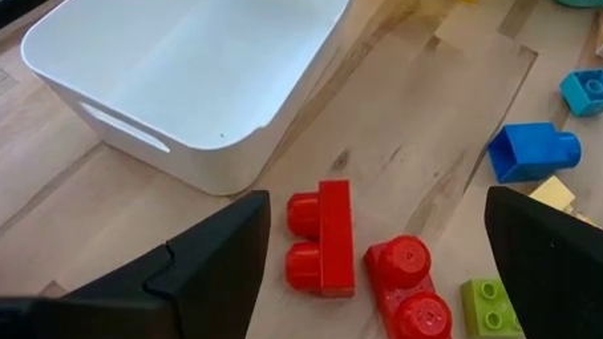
1. How far away from the viewer does the white bin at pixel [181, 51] sit?
1: 132.6 centimeters
2: 33.6 centimeters
3: 66.7 centimeters
4: 16.9 centimeters
2: 33.6 centimeters
2. What's the spacing between the jaw tips and the blue block at pixel [531, 150]?
1: 75.0 centimeters
2: 40.5 centimeters
3: 21.9 centimeters
4: 138.8 centimeters
3: 21.9 centimeters
3. distance gripper fingertips→the red block at pixel [319, 258]?
1: 6.5 centimeters
2: 3.0 centimeters
3: 14.3 centimeters
4: 31.0 centimeters
3: 14.3 centimeters
4. Relative to the gripper, how far over to the left or right is the white bin?
1: 13.5 centimeters right
2: 13.5 centimeters left
2: 13.5 centimeters left
